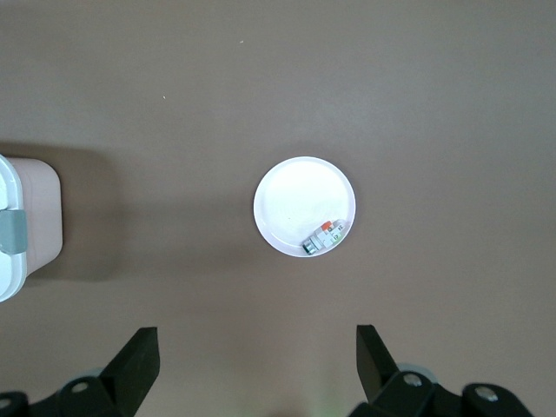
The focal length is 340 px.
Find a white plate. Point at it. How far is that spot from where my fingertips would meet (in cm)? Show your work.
Where the fingertips would meet: at (257, 332), depth ≈ 16.4 cm
White plate: at (304, 193), depth ≈ 61.7 cm
Ahead = object depth − fingertip depth = 61.7 − 16.4 = 45.3 cm
Right of the fingertips ≈ 5.5 cm
Down from the fingertips ≈ -9.0 cm
Total distance = √(ahead² + right² + down²) = √(45.3² + 5.5² + (-9.0)²) = 46.5 cm
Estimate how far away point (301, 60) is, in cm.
58.5
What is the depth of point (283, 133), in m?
0.606
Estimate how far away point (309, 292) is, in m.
0.654
